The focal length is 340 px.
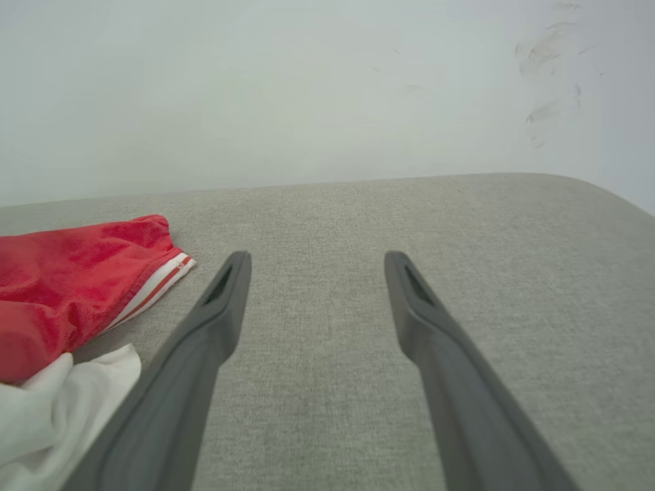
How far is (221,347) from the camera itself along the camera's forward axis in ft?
0.269

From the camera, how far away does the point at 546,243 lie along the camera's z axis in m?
0.266

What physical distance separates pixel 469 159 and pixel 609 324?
1.338 ft

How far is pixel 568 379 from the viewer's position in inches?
6.72

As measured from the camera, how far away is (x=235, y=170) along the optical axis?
0.552m

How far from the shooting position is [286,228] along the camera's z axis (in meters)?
0.289

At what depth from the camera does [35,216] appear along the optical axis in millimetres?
344

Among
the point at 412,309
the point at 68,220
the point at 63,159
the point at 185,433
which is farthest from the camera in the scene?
the point at 63,159

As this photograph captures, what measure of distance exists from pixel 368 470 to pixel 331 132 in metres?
0.473

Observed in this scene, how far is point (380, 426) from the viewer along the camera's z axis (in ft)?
0.499

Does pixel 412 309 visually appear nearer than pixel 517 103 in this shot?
Yes

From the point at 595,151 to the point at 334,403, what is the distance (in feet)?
2.073

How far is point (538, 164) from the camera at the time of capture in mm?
560

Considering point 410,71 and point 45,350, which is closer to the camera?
point 45,350

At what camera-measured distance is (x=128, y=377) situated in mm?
164

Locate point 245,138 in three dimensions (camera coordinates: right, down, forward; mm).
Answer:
(-132, -172, 524)

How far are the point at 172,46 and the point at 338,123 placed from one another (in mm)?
262

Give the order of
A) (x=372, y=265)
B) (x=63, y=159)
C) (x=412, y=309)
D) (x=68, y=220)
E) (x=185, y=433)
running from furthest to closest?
(x=63, y=159), (x=68, y=220), (x=372, y=265), (x=412, y=309), (x=185, y=433)

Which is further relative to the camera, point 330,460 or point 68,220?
point 68,220

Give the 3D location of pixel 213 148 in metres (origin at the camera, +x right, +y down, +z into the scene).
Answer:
(-0.186, -0.158, 0.531)

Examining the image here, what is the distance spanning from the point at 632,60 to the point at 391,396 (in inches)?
24.59

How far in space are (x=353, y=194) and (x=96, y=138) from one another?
448 millimetres

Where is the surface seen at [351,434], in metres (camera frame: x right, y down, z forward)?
(0.010, 0.085, 0.149)
